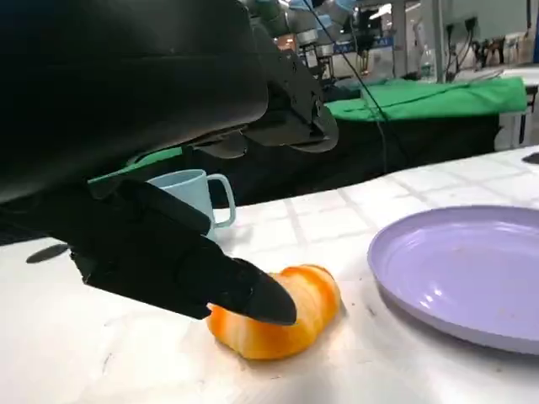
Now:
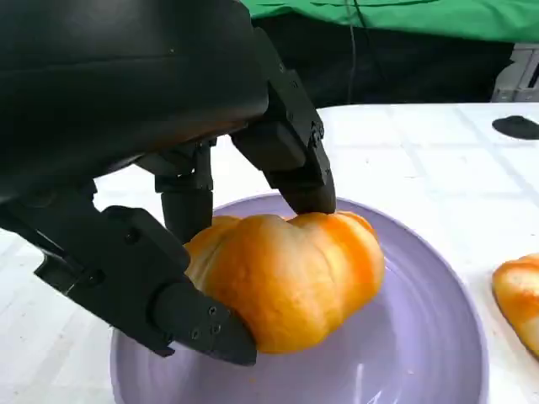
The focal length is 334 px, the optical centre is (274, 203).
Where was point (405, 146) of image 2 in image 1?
[470, 183]
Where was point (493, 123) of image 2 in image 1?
[523, 159]
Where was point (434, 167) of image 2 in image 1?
[503, 189]
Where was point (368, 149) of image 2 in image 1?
[445, 190]
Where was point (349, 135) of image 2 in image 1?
[421, 185]
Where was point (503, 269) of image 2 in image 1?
out of view
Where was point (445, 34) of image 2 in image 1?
[447, 116]
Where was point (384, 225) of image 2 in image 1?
[514, 213]
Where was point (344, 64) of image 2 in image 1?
[375, 149]
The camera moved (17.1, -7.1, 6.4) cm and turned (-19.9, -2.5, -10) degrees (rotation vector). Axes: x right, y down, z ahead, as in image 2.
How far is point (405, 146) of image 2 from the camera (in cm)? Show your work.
Match in image 1: (470, 183)
Lens distortion: small
With the camera's turn undone = (470, 183) rotated by (19.9, 2.5, 10) degrees = (516, 98)
Disparity in x = 516 − 405 = 111 px
Pixels from centre = 516 − 274 = 242 px
Depth = (focal length × move right − pixels from centre × move ahead) ÷ disparity = (334 × 17.1 − 242 × 6.4) ÷ 111 = (5711.4 − 1548.8) ÷ 111 = 4162.6 ÷ 111 = 37.5 cm
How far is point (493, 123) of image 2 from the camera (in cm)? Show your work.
Match in image 1: (523, 159)
Lens distortion: small
With the camera's turn undone = (523, 159) rotated by (19.9, 2.5, 10) degrees = (586, 81)
Disparity in x = 586 − 493 = 93 px
Pixels from centre = 586 − 274 = 312 px
Depth = (focal length × move right − pixels from centre × move ahead) ÷ disparity = (334 × 17.1 − 312 × 6.4) ÷ 93 = (5711.4 − 1996.8) ÷ 93 = 3714.6 ÷ 93 = 39.9 cm
